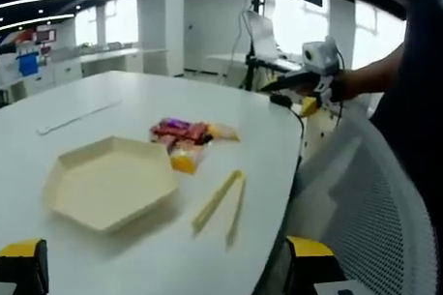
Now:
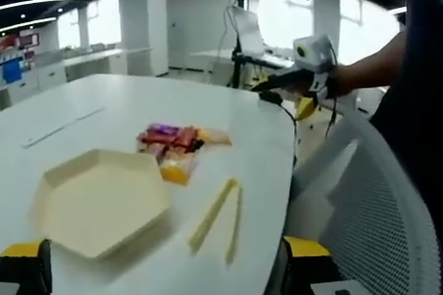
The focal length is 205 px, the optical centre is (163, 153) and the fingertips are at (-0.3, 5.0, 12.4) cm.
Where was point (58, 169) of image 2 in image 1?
[73, 153]
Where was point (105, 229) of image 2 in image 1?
[115, 207]
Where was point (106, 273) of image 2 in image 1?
[113, 247]
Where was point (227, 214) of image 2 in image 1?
[230, 201]
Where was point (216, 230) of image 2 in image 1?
[218, 215]
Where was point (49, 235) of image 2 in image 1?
[61, 209]
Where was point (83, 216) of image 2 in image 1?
[95, 195]
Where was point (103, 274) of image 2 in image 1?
[110, 248]
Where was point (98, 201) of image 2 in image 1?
[109, 183]
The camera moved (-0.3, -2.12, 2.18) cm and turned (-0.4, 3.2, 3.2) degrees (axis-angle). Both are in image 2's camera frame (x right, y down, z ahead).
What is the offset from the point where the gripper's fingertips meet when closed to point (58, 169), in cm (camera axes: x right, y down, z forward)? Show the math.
Same point in image 1: (73, 153)
Lens distortion: too large to triangulate
Depth by eye ≈ 32.2 cm
Right of the camera ≈ -18.3 cm
Down from the camera ≈ 2.8 cm
Offset = (right, down, depth) - fingertips = (-18.3, 2.8, 32.2) - (-0.3, 5.0, 12.4) = (-18.0, -2.2, 19.8) cm
Between the fingers? no
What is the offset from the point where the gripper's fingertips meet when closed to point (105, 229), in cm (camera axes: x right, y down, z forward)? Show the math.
Same point in image 1: (115, 207)
Lens distortion: too large to triangulate
Depth by eye ≈ 24.8 cm
Right of the camera ≈ -7.6 cm
Down from the camera ≈ 9.9 cm
Offset = (right, down, depth) - fingertips = (-7.6, 9.9, 24.8) - (-0.3, 5.0, 12.4) = (-7.3, 4.9, 12.4) cm
Between the fingers? no
